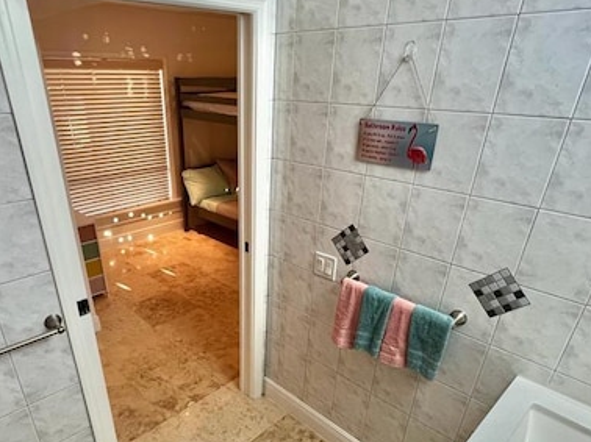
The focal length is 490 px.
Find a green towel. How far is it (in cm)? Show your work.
Position in the image: (427, 339)
Endpoints: (422, 374), (432, 310)
Size in the image = sqrt((432 - 422)^2 + (374 - 310)^2) = 65 px
Actual size ≈ 23.7 cm
Depth = focal length * actual size / size in the image = 490 * 23.7 / 65 = 178.7 cm
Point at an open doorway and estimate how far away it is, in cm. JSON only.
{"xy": [49, 172], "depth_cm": 153.5}
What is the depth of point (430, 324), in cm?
175.0
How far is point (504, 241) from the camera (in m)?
1.559
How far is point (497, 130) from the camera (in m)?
1.477
